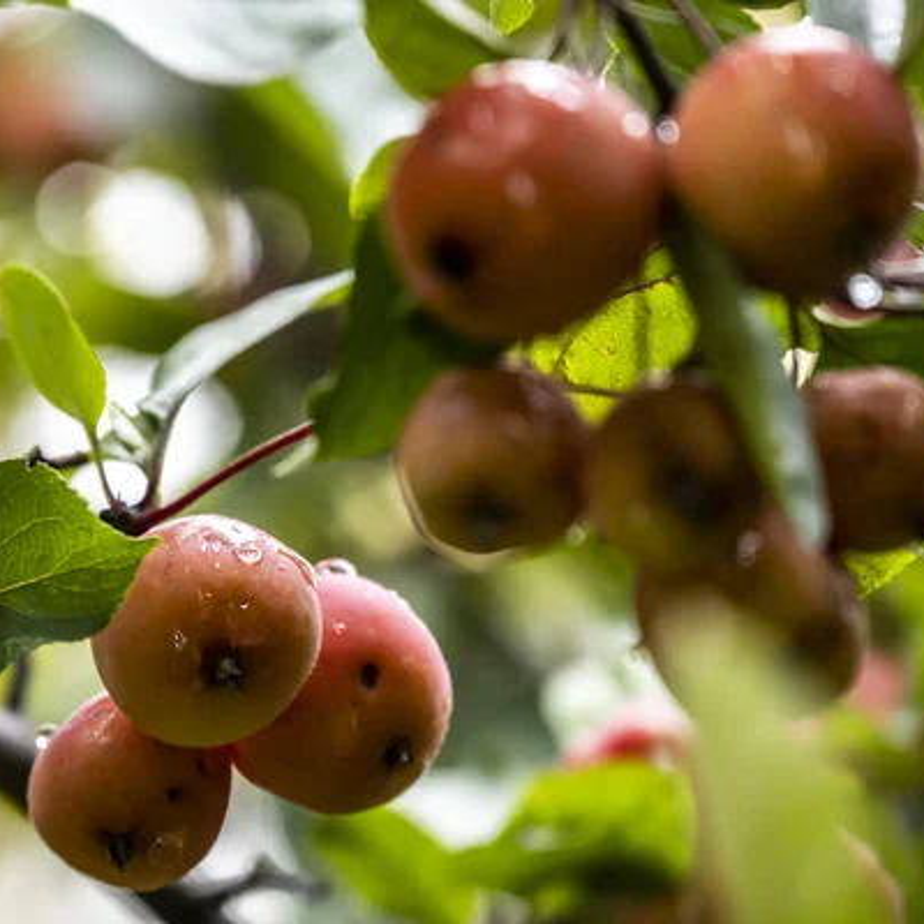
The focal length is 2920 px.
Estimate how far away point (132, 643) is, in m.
0.351
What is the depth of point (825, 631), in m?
0.294
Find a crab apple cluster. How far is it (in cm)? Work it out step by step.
Pixel: (675, 442)
Edges: (583, 77), (818, 691)
Size in the image = √((818 - 583)² + (691 - 77)²) = 657 px
Physical size ≈ 6.5 cm
Distance from the camera = focal length × physical size / size in the image = 2920 × 6.5 / 657 = 28.9 cm
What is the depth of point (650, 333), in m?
0.357
